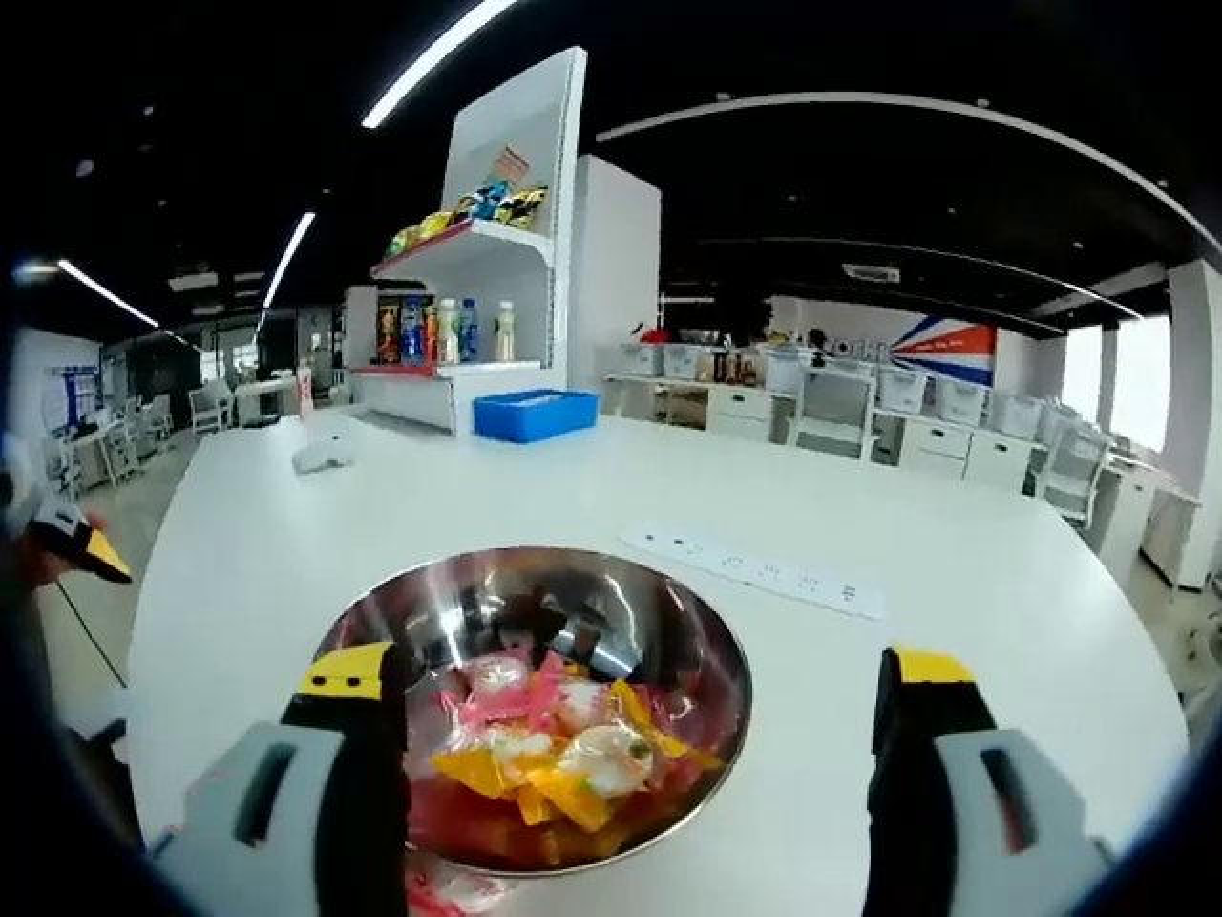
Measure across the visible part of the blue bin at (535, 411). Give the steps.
True size ≈ 31.4 cm
Opposite edges: (475, 422), (598, 408)
Apparent size = √((598 - 475)² + (422 - 408)²) = 124 px
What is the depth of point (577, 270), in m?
2.652
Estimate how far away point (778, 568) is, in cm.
39.0
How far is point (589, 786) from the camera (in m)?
0.126
